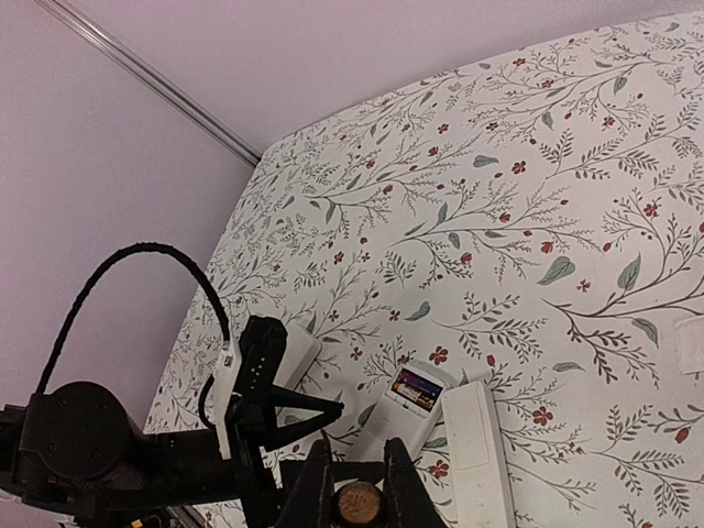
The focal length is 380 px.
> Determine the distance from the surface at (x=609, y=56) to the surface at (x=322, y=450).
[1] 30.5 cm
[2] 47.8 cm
2
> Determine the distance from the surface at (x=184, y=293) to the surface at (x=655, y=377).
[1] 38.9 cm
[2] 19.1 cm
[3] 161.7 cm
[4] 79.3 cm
4
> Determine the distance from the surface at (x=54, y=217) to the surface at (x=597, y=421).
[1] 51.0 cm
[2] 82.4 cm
2
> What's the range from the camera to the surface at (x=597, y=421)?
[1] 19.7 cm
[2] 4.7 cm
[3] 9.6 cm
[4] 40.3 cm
1
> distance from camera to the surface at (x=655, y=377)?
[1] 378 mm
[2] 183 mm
2
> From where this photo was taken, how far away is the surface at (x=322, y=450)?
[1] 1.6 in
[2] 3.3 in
2
